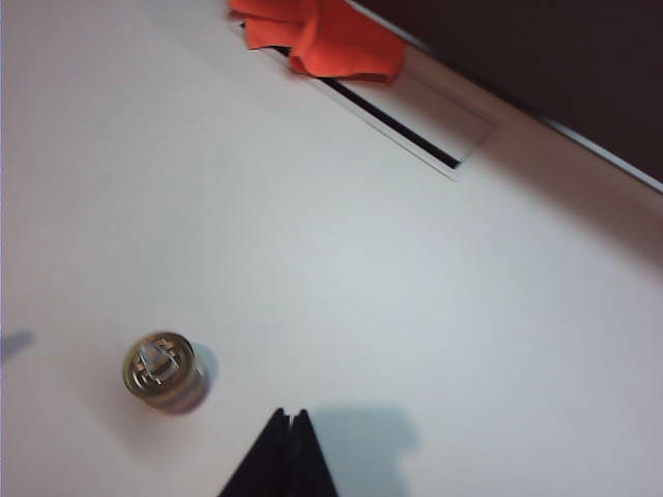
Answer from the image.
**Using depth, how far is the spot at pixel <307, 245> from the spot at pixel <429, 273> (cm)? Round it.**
13 centimeters

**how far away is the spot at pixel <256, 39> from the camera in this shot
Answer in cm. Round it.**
64 centimeters

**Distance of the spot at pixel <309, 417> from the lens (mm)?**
416 millimeters

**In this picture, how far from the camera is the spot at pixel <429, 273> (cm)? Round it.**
49 centimeters

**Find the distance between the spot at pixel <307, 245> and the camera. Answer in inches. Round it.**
20 inches

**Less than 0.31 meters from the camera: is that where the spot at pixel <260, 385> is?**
nope

